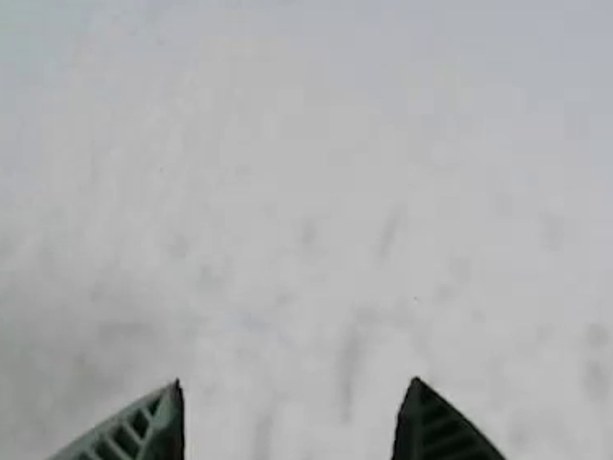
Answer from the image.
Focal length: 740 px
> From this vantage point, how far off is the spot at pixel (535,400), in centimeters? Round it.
20 cm
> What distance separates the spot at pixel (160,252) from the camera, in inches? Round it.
8 in
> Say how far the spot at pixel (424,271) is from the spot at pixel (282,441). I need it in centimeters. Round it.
6 cm
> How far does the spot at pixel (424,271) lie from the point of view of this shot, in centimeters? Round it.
21 cm
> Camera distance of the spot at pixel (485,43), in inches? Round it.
9 in
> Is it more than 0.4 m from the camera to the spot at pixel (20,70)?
nope
